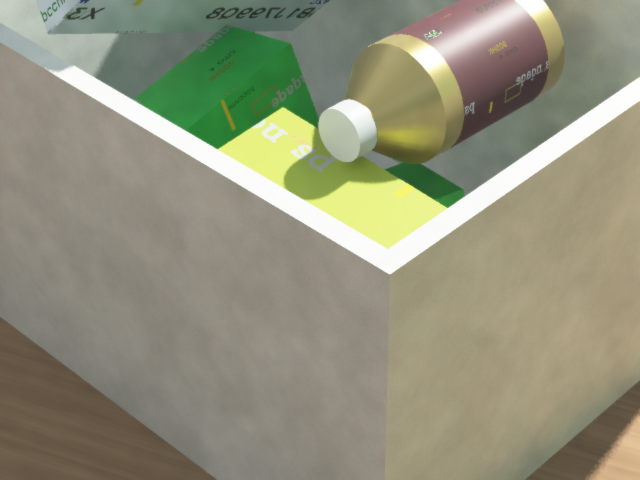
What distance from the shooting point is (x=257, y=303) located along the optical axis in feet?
2.498

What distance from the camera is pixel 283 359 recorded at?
2.521 ft

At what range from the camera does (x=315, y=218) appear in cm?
70.4

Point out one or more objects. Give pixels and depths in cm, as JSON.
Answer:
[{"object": "bottle", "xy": [445, 80], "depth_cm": 82.8}]

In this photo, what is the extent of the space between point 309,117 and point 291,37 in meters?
0.158

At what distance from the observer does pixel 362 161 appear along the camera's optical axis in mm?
833

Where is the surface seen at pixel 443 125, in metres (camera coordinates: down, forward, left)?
(-0.060, 0.830, -0.065)

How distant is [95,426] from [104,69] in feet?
0.866

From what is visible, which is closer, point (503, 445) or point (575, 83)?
point (503, 445)

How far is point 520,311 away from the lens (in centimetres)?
78.1

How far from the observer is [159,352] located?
33.74 inches

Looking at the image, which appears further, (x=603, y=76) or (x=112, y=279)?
(x=603, y=76)

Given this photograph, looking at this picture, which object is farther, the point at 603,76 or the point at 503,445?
the point at 603,76

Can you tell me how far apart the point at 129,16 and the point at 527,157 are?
0.970 ft

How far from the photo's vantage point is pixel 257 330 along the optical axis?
2.536 feet

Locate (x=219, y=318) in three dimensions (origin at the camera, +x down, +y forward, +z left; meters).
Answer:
(0.039, 0.794, 0.050)

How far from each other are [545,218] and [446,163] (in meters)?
0.315

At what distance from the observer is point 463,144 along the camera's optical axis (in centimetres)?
104.7
